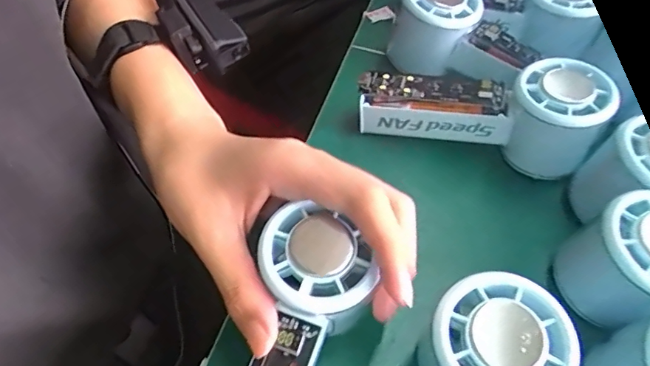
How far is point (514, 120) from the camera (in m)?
0.298
